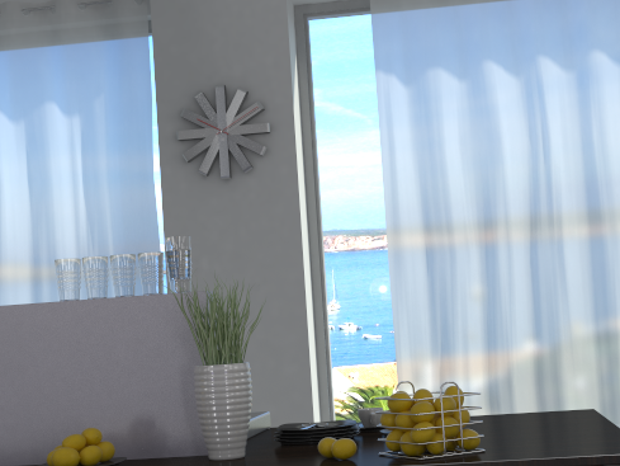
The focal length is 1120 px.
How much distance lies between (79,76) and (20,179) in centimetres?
65

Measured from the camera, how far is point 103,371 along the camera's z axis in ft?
10.2

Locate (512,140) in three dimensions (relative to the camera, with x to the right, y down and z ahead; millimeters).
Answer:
(1072, -488, 5927)

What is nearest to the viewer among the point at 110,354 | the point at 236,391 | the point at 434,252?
the point at 236,391

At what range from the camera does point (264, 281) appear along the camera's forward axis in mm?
5986

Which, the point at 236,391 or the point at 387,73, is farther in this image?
the point at 387,73

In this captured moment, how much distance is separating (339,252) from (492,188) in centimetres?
92

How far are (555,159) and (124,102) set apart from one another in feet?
7.72

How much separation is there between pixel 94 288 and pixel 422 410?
1.05m

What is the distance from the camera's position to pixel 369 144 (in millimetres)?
6242

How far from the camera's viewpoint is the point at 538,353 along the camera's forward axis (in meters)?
5.79

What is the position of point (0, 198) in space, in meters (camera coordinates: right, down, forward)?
(-1.73, -0.19, 6.37)

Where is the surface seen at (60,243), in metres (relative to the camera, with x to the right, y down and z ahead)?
(-1.38, 0.06, 6.28)

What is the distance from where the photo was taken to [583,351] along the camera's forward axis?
576 centimetres

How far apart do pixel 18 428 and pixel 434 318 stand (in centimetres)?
312

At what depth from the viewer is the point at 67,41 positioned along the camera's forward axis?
20.7ft

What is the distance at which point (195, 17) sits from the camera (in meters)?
6.16

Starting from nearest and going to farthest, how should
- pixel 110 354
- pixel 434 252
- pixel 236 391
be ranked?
pixel 236 391 → pixel 110 354 → pixel 434 252

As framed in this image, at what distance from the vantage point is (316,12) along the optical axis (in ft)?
20.7

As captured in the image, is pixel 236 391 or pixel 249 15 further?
pixel 249 15

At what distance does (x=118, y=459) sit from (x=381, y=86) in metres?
3.55

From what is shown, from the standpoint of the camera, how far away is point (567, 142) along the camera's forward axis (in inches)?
231
